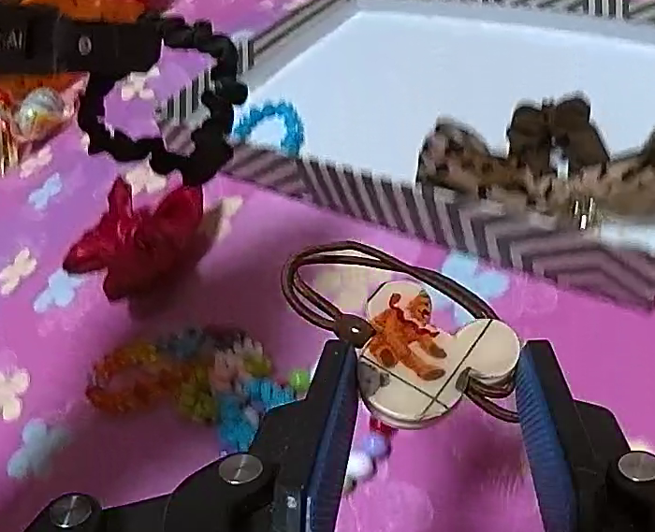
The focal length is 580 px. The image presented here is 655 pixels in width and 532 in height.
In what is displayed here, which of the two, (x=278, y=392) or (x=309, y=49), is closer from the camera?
(x=278, y=392)

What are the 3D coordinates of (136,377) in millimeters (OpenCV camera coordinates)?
(-93, 54, 264)

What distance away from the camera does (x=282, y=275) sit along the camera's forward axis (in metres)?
0.26

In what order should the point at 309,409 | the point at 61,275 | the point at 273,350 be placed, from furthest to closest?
the point at 61,275, the point at 273,350, the point at 309,409

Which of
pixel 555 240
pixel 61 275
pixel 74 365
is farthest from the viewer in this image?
pixel 61 275

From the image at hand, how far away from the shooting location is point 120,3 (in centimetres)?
62.5

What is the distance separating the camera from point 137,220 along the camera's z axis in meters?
0.32

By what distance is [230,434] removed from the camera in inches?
8.63

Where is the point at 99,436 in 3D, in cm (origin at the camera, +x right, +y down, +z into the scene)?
(-10.8, 8.0, 24.8)

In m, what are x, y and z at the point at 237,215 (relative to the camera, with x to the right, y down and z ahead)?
(-0.052, -0.028, 0.329)

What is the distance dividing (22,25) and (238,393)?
0.524ft

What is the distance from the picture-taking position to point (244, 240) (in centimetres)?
31.3

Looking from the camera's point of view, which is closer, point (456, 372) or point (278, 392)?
point (456, 372)

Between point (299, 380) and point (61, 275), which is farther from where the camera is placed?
point (61, 275)

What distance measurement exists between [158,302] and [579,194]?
8.53 inches

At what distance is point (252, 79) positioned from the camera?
42.4 cm

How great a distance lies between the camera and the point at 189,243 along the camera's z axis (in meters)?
0.33

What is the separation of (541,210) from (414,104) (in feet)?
0.48

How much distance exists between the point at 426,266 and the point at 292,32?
10.59 inches

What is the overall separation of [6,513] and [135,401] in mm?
93

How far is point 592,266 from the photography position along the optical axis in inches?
8.07

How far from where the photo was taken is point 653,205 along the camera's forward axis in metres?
0.22

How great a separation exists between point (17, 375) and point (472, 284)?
0.830ft
